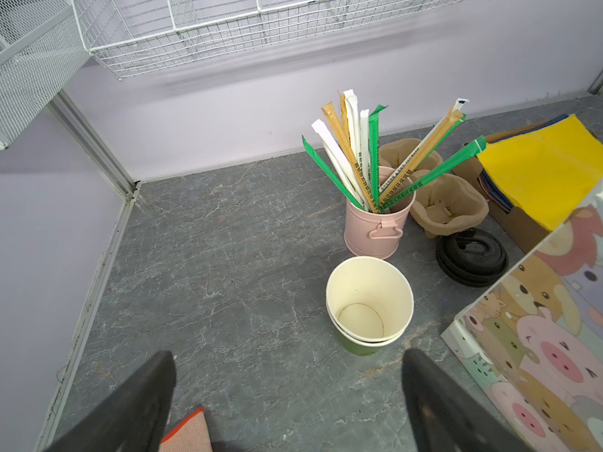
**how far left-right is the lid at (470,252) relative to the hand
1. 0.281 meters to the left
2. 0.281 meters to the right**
2

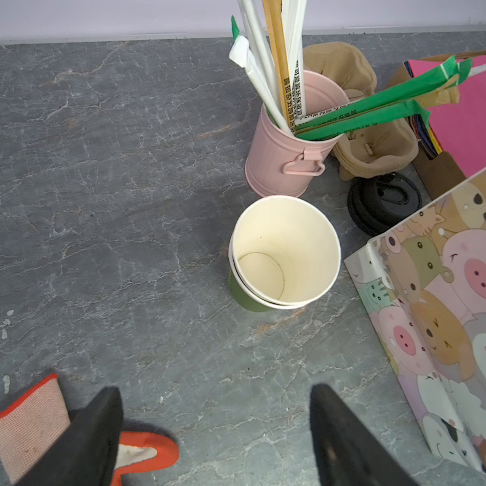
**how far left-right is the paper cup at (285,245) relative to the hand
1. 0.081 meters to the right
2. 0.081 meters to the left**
1

